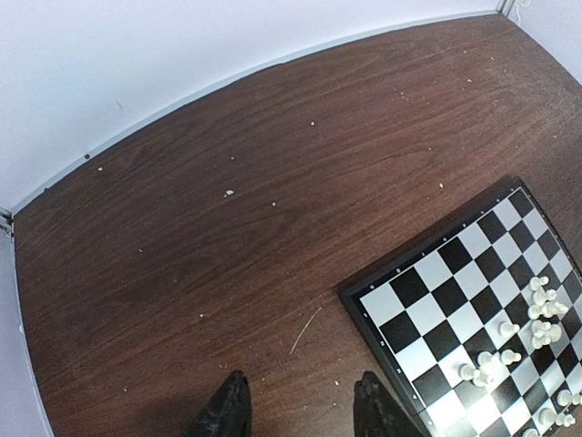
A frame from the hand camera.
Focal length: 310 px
distance from fingertips to the white pawn near (507, 328)? -> 27.6 centimetres.
Is it a move to the right to line the TCP up with the chessboard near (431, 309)? Return a boolean. -> True
How much more must the gripper move forward for its fingers to be level with the chessboard? -> 15.5 centimetres.
